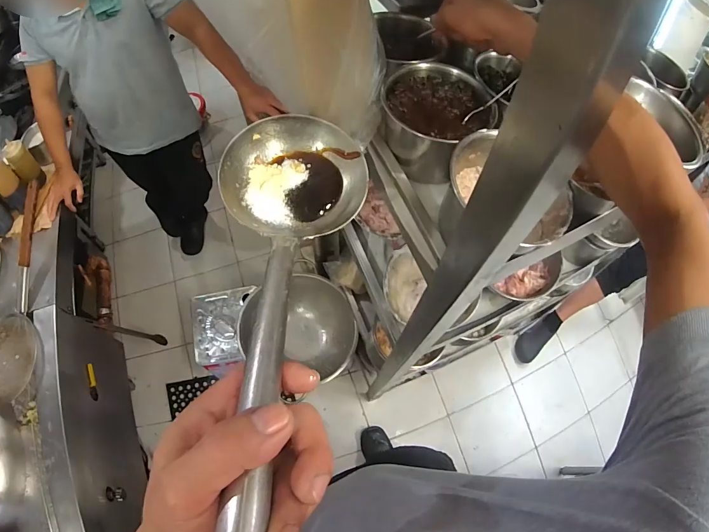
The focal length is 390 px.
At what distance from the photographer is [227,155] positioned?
0.330 meters

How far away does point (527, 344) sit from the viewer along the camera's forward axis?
151.8 centimetres

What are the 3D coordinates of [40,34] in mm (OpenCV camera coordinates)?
(-758, -560, 595)

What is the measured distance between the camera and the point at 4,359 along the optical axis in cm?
64.0

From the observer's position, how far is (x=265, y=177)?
35.5 centimetres

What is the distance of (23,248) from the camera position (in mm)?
674

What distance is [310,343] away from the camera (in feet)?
3.868

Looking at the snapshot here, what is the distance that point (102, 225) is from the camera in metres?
1.632

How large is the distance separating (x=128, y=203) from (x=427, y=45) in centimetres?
173.9

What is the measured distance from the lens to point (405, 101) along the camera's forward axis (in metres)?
0.388

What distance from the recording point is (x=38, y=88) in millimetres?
684

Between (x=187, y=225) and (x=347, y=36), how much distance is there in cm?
138.1

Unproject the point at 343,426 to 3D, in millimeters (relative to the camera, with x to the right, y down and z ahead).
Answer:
(-28, 594, 1364)

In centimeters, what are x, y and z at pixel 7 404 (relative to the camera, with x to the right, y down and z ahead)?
(-78.7, 35.8, 59.9)

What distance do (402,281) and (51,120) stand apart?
3.137 ft
